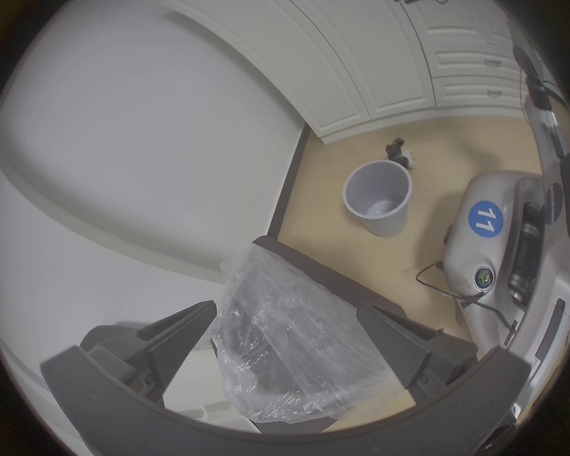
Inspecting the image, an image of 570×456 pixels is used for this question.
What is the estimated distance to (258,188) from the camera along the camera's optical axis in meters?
0.91

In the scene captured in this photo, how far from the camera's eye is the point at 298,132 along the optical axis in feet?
3.87

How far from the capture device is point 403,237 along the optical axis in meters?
0.52

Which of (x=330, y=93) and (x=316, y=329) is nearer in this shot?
(x=316, y=329)

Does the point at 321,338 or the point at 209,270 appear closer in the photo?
the point at 321,338

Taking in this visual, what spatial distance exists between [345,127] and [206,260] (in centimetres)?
115.8

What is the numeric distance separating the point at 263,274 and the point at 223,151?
2.407 feet

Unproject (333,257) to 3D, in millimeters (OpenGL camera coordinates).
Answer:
(232, -139, -704)

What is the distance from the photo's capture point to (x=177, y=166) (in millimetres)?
580

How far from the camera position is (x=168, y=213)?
0.57m

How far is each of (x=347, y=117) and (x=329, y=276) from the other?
3.282 feet

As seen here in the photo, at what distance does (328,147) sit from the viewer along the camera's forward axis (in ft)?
3.41

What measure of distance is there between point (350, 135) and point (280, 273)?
109.0cm

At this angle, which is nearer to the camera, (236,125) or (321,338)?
(321,338)

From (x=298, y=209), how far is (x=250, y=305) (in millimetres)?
802

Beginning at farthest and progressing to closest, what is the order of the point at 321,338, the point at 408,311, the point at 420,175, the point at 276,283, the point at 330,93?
the point at 330,93
the point at 420,175
the point at 408,311
the point at 276,283
the point at 321,338

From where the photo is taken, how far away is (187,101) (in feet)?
1.84

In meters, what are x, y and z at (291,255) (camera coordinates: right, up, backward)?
(0.015, -0.054, -0.302)

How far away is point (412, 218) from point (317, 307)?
60.7cm

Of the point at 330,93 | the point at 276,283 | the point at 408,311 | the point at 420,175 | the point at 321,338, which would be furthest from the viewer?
the point at 330,93

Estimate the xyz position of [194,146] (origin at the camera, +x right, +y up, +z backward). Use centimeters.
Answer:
(-43.7, 40.0, -62.7)

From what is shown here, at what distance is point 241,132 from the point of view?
2.643ft

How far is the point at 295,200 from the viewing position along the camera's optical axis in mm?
1047
